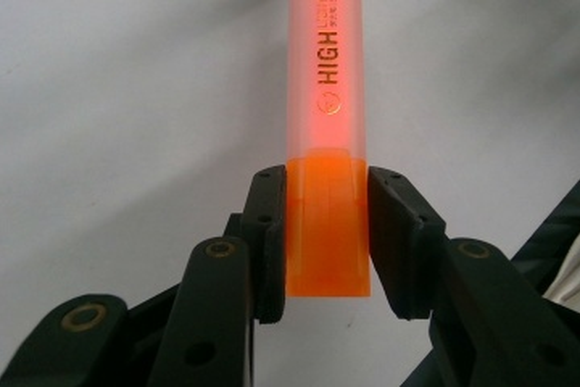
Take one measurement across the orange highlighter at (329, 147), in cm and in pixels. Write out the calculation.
Real size ≈ 2.0 cm
Edge pixels: (287, 149), (363, 147)
Size in the image = √((363 − 287)² + (149 − 147)²) = 76 px
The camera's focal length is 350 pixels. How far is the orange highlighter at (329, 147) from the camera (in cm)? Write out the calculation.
Depth = focal length × real size / size in the image = 350 × 2.0 / 76 = 9.2 cm
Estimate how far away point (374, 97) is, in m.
0.17
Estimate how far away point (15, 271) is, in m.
0.11
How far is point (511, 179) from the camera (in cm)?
19.2
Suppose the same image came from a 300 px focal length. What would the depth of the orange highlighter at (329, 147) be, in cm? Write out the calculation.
Depth = focal length × real size / size in the image = 300 × 2.0 / 76 = 7.9 cm
